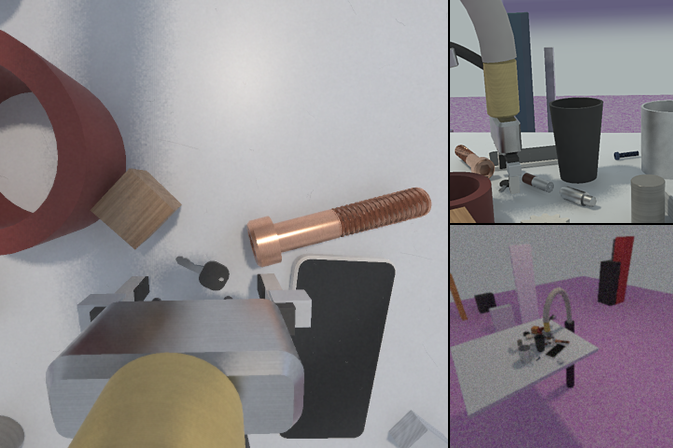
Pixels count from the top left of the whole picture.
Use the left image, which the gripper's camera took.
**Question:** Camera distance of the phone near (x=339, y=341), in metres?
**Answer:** About 0.175 m

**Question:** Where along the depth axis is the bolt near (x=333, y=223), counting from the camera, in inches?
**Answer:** About 5.6 in

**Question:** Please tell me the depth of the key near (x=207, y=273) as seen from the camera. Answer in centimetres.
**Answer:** About 16.8 cm

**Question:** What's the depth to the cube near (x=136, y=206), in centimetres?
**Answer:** About 13.0 cm

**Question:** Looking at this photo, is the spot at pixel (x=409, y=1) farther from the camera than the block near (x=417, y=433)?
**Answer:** No

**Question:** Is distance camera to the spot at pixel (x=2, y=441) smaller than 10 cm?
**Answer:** No

